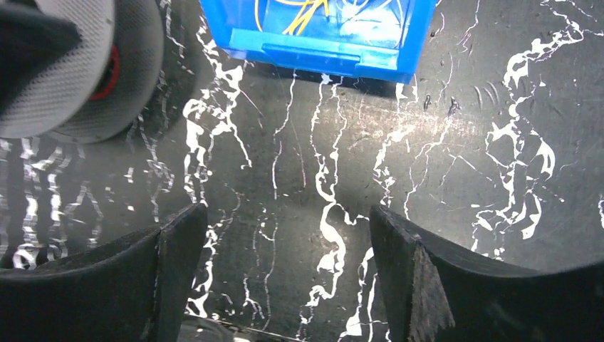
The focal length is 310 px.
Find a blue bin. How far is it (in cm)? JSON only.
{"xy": [365, 53], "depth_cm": 21.7}
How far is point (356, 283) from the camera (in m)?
0.28
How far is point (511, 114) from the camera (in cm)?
24.9
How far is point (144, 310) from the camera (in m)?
0.09
